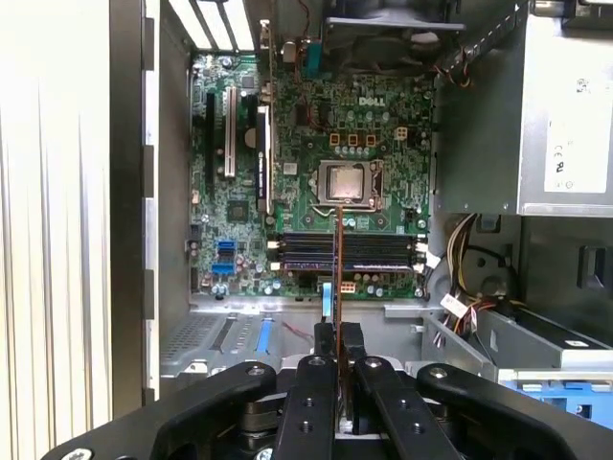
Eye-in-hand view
how far is it the surface at x=367, y=124 to the surface at x=463, y=180 about 112 millimetres
The processor socket at pixel x=350, y=183 is less than 270 millimetres from camera, true? (yes/no) no
Distance from the processor socket at pixel x=350, y=183 to the surface at x=187, y=407? about 316 millimetres
Work out how far the surface at x=359, y=319 is from the camera's viewpoint. about 416 millimetres
